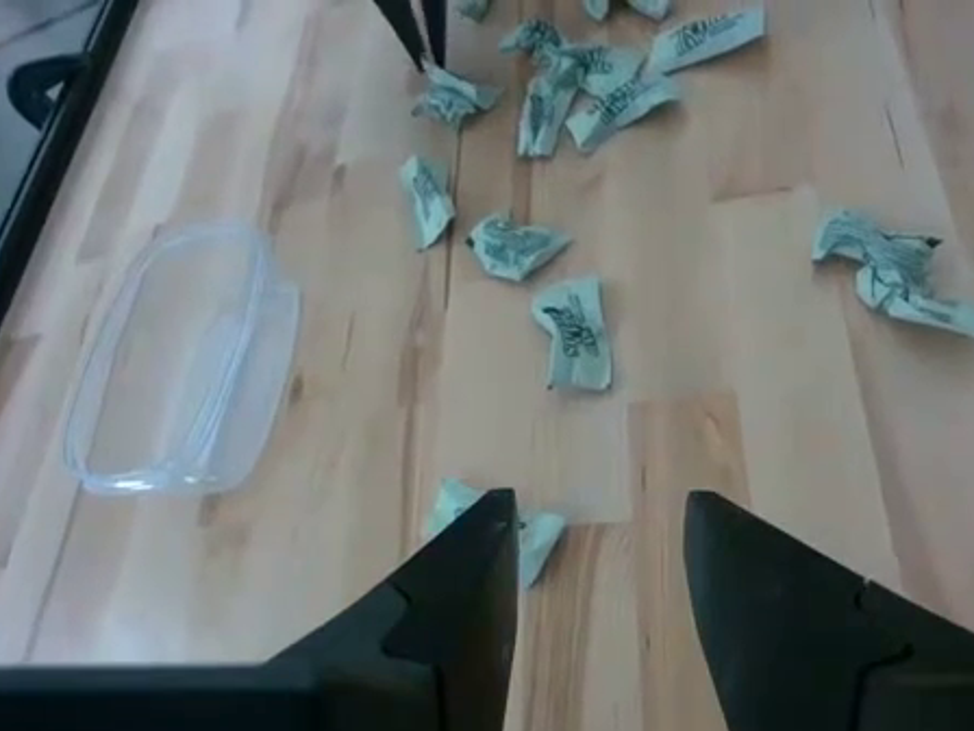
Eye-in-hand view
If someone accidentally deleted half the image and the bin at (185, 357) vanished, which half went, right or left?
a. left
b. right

a

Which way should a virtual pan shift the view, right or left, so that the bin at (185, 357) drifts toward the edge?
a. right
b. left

a

